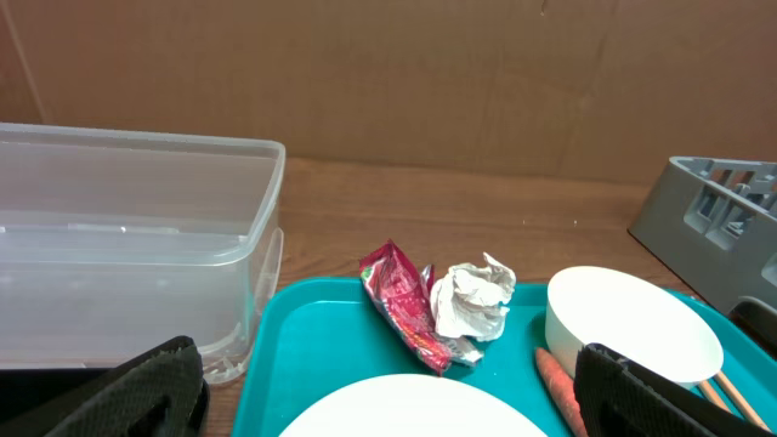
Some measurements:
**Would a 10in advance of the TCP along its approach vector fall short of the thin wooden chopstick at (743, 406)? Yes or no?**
No.

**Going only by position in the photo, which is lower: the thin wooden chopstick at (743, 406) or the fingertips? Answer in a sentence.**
The thin wooden chopstick at (743, 406) is lower in the photo.

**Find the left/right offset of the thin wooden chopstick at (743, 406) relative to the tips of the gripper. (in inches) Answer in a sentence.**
The side-to-side move that centers the gripper on the thin wooden chopstick at (743, 406) is 10.1in right.

